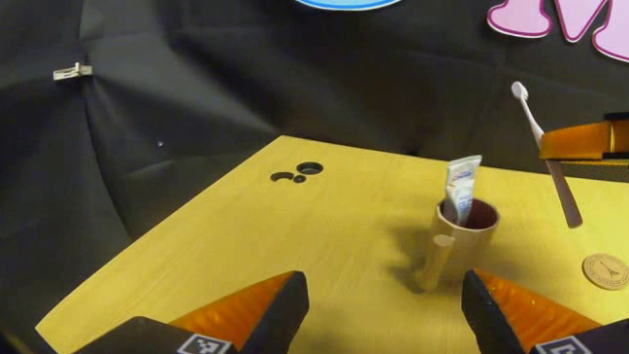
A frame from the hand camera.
Question: Find the distance between the cup seen at x=463, y=233 and the camera. In cm, please. No need to be exact. Tell me briefly.
Answer: Depth: 29 cm.

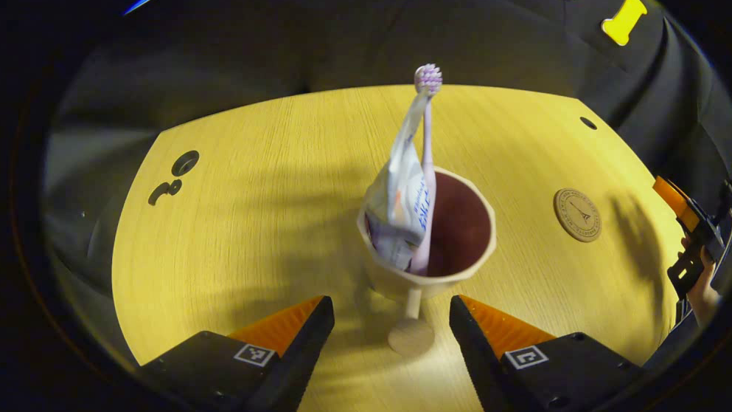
Question: Find the distance between the bench seen at x=256, y=221 and the camera. In cm, please. No need to be exact. Tell me briefly.
Answer: Depth: 23 cm.

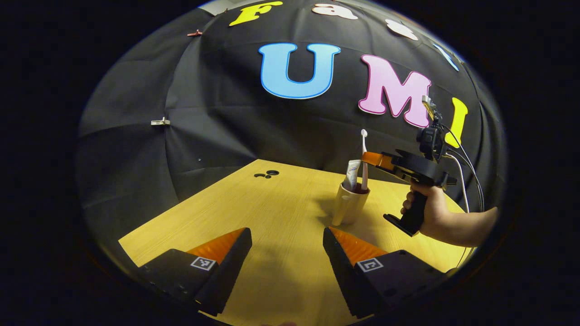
Question: Find the distance between the point at x=355, y=222 and the camera. In cm, please. No need to be exact. Tell me briefly.
Answer: Depth: 31 cm.

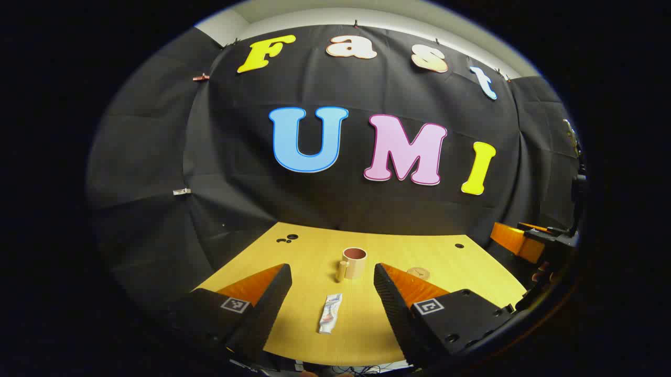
Question: Find the distance between the point at x=412, y=285 and the camera. In cm, please. No need to be exact. Tell me briefly.
Answer: Depth: 10 cm.

